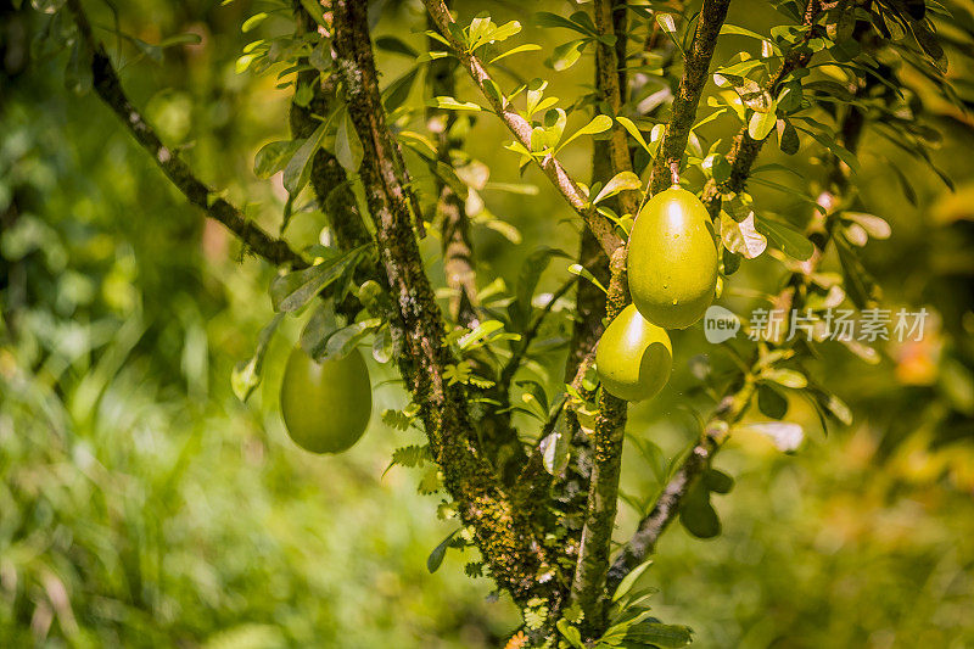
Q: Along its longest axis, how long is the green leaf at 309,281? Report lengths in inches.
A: 4.0 in
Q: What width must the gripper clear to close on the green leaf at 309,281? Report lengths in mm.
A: 25 mm
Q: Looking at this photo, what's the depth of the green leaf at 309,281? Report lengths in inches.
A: 44.0 in
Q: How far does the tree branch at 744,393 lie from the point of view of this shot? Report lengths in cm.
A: 128.2 cm
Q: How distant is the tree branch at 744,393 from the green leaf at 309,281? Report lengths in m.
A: 0.474 m
